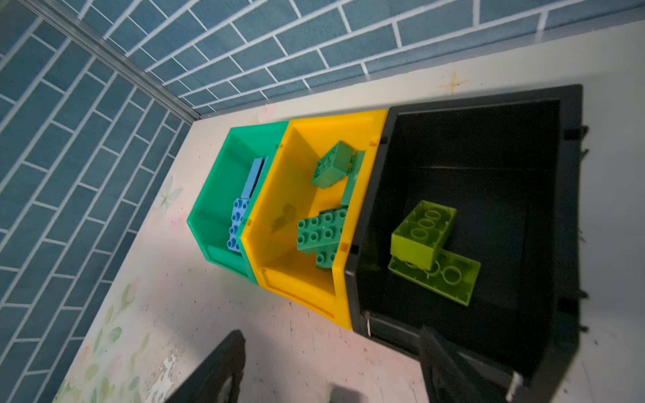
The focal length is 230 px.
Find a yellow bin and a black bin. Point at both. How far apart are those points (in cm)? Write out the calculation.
Yellow bin: at (292, 200), depth ≈ 27.5 cm
Black bin: at (484, 155), depth ≈ 20.7 cm
Gap across the image ≈ 18.9 cm
Depth gap = 27.5 − 20.7 = 6.8 cm
Straight-line distance = √(gap across the image² + depth gap²) = √(18.9² + 6.8²) = 20.1 cm
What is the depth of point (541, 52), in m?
0.237
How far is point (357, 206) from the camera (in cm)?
18.1
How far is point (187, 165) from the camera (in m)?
0.557
